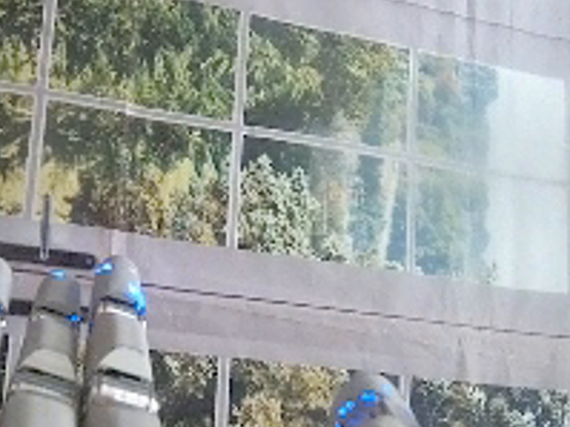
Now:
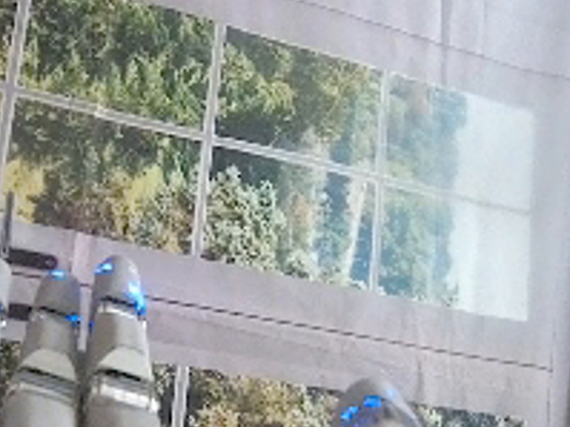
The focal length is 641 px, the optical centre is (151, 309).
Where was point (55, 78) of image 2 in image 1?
[84, 79]
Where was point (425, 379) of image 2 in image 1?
[466, 357]
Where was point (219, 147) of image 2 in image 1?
[249, 137]
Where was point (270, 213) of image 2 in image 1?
[304, 199]
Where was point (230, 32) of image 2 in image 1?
[255, 21]
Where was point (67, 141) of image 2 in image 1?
[99, 141]
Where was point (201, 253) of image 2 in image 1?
[237, 243]
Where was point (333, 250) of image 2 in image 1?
[368, 233]
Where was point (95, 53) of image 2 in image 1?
[122, 50]
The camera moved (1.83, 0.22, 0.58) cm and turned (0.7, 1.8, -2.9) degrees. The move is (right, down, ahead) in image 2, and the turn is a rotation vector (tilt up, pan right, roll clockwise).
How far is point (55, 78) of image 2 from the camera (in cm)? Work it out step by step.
Match in image 1: (84, 79)
Lens distortion: small, but non-square pixels can throw off triangulation
Depth ≈ 60.7 cm
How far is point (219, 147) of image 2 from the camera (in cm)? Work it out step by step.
Match in image 1: (249, 137)
Lens distortion: small, but non-square pixels can throw off triangulation
Depth ≈ 64.1 cm
